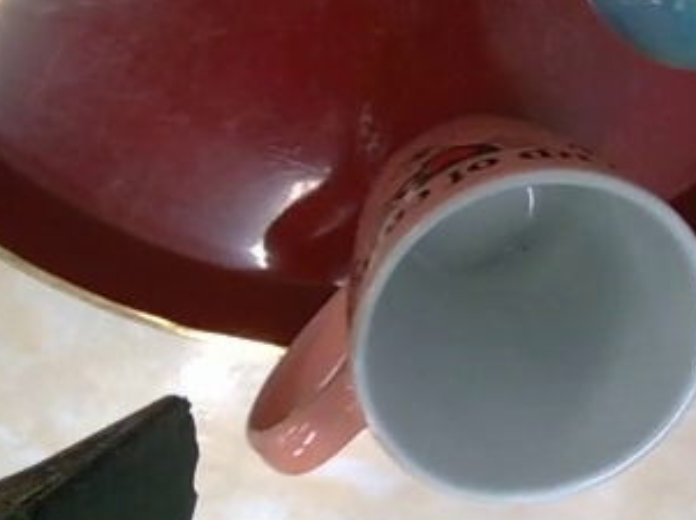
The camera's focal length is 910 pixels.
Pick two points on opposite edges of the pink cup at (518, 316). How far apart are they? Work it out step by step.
True size ≈ 6.7 cm
Opposite edges: (428, 480), (603, 165)
Apparent size = sqrt((603 - 428)^2 + (480 - 165)^2) = 360 px
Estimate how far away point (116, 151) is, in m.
0.222
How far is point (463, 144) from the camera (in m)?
0.177
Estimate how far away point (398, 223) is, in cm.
16.4
